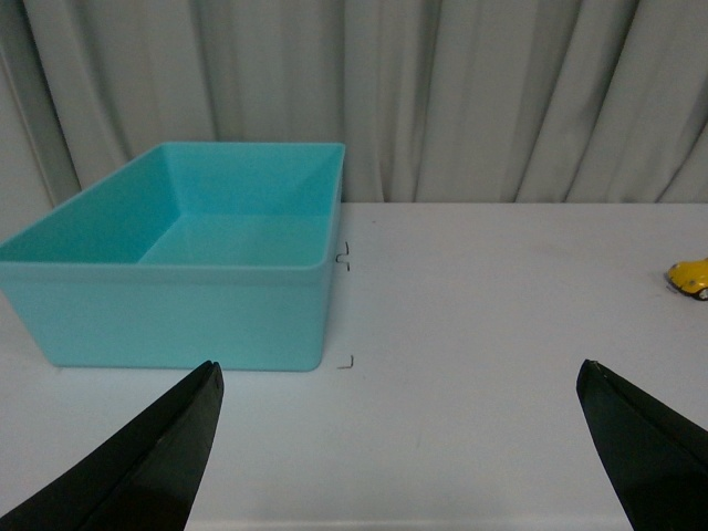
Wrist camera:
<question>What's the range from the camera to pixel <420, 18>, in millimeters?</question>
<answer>507</answer>
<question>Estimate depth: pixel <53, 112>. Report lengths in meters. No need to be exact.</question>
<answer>0.56</answer>
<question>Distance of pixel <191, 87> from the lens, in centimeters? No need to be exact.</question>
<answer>54</answer>
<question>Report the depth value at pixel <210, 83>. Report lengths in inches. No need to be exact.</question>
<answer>22</answer>
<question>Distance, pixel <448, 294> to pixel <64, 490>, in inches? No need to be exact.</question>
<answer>18</answer>
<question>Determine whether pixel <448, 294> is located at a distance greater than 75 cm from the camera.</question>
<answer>No.</answer>
